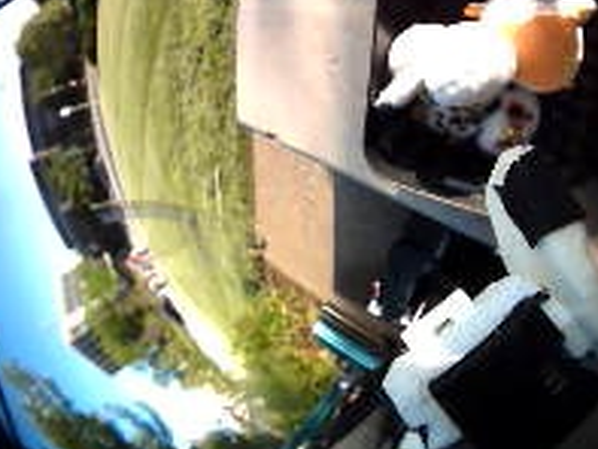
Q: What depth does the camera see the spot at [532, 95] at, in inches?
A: 5.3 in
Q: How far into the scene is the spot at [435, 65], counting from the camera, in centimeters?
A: 13.4 cm
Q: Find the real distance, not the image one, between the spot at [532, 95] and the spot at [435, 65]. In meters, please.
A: 0.135 m
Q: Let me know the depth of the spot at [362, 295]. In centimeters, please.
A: 161.5 cm
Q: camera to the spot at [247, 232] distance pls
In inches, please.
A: 84.3 in
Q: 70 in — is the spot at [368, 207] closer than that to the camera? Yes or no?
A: yes
